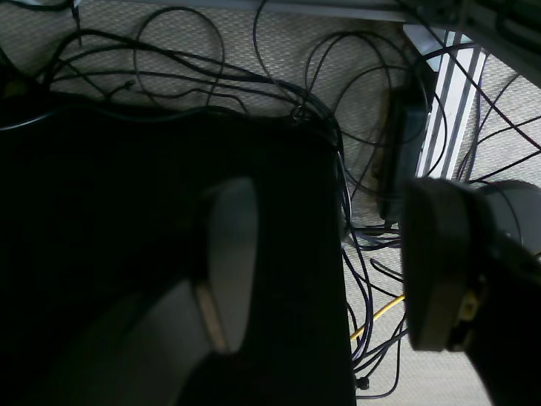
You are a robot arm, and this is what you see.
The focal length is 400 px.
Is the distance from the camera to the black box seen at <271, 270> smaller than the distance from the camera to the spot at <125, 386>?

No

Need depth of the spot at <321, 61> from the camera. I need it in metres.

0.610 metres

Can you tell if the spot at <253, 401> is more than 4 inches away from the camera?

Yes

